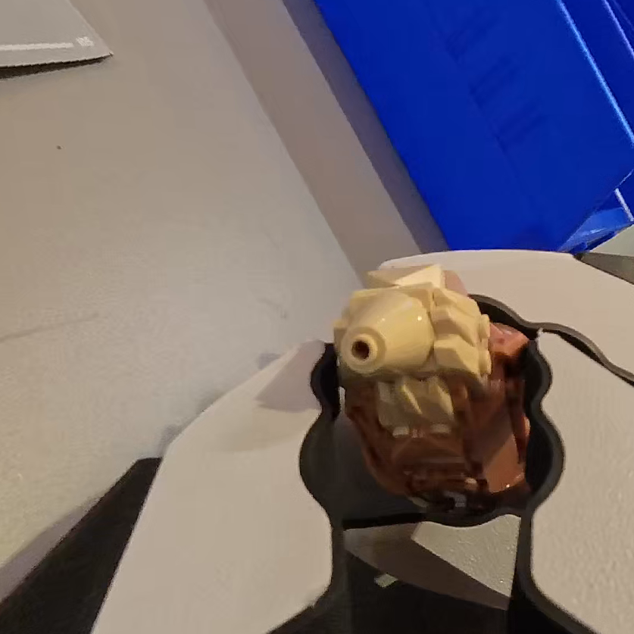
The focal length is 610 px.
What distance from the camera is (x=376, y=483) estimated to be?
0.151m

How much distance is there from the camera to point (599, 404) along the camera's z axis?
95 millimetres

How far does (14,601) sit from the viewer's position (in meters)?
0.076

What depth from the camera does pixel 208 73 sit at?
247 mm

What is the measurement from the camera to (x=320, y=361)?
0.118 meters

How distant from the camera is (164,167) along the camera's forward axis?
0.207 m

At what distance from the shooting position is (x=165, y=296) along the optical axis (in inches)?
7.19
